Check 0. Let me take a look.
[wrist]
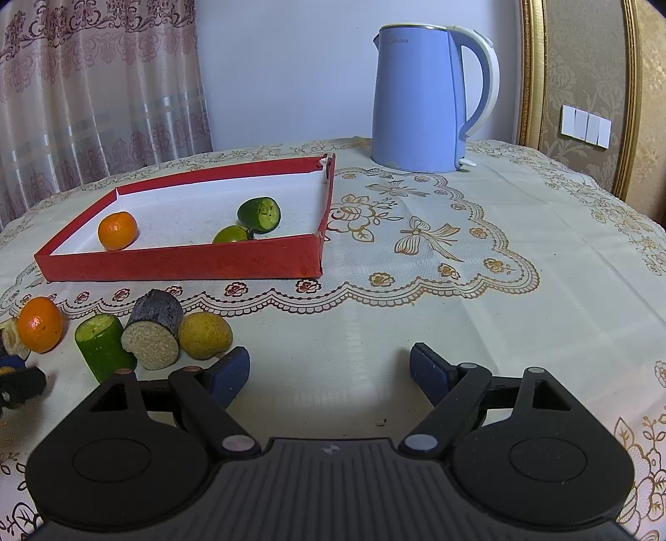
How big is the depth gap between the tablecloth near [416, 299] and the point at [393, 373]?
4.6cm
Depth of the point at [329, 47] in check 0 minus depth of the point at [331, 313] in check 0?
65.4cm
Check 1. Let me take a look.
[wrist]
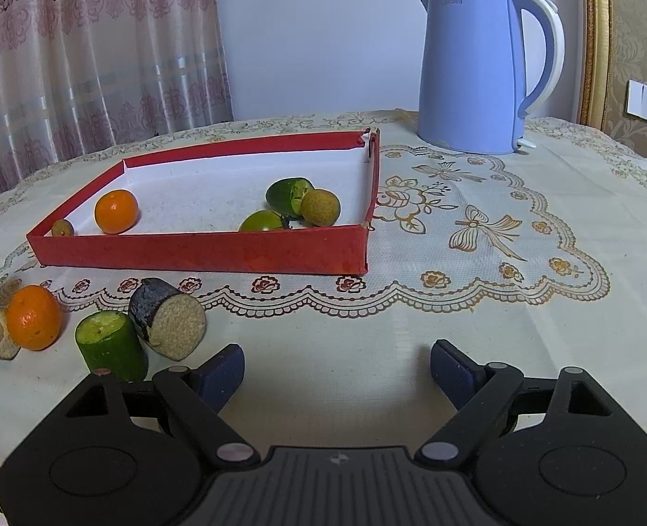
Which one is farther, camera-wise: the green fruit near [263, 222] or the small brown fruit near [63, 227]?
The small brown fruit
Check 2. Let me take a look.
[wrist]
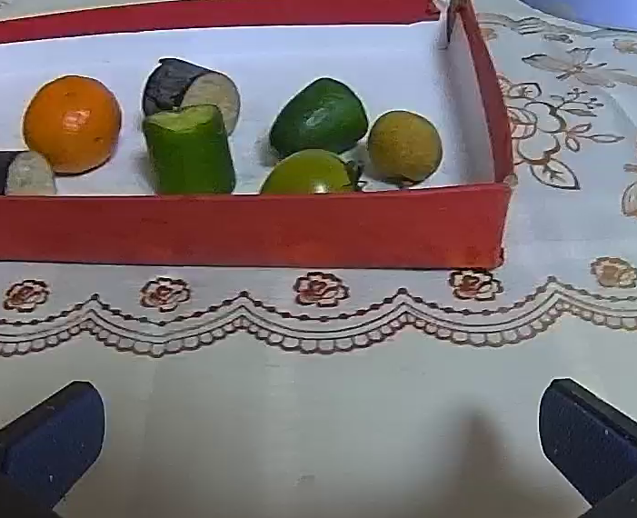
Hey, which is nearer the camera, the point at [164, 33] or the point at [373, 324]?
The point at [373, 324]
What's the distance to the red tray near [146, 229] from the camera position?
21.9cm
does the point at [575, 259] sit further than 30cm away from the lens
No
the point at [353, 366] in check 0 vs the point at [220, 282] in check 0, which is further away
The point at [220, 282] in check 0
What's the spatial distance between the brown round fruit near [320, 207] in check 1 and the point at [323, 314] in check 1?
8.4cm
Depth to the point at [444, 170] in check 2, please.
26.9cm
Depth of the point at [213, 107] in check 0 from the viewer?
111.6cm
